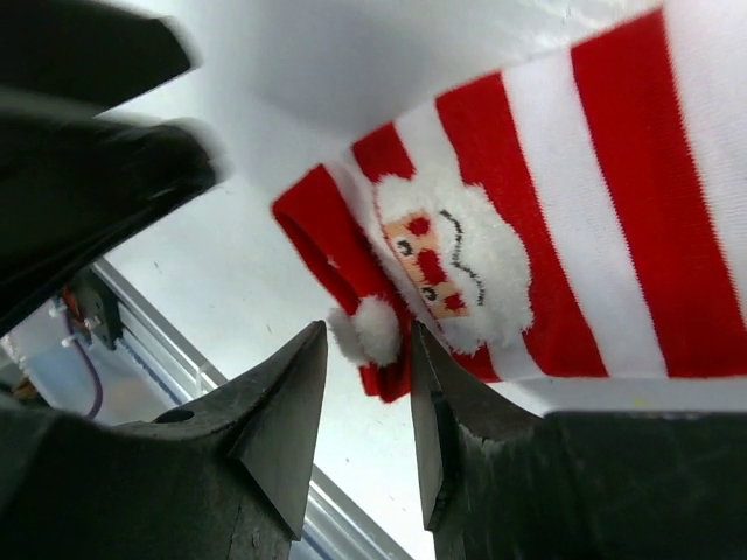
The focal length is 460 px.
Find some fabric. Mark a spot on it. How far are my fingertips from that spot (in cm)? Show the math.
Where the fingertips would meet: at (366, 335), depth ~ 14.9 cm
Fabric: at (551, 212), depth ~ 10.7 cm
Forward = object depth - fingertip depth = 10.7 - 14.9 = -4.2 cm
Right of the fingertips ~ 4.5 cm
Down from the fingertips ~ -3.4 cm
Total distance = sqrt(forward**2 + right**2 + down**2) = sqrt((-4.2)**2 + 4.5**2 + (-3.4)**2) = 7.0 cm
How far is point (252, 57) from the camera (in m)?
0.157
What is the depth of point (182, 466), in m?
0.049
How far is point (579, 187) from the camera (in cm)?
10.1
